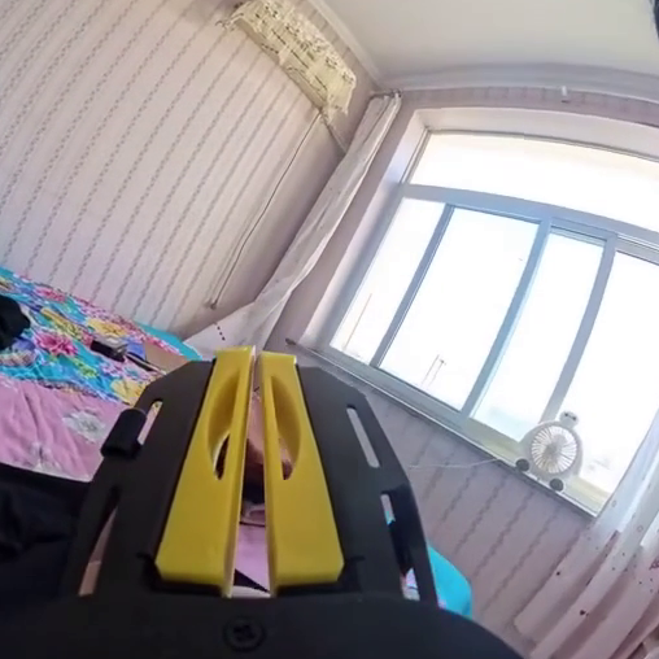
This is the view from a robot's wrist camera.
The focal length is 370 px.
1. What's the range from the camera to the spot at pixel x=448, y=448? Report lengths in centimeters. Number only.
168.6
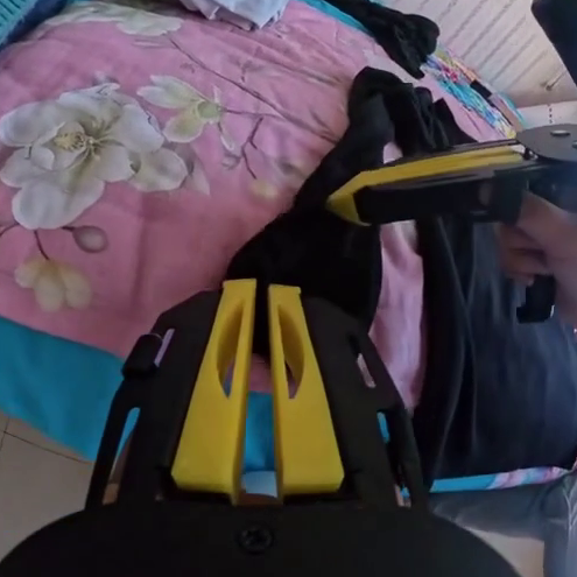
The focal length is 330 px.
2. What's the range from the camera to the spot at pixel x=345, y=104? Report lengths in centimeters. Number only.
34.4
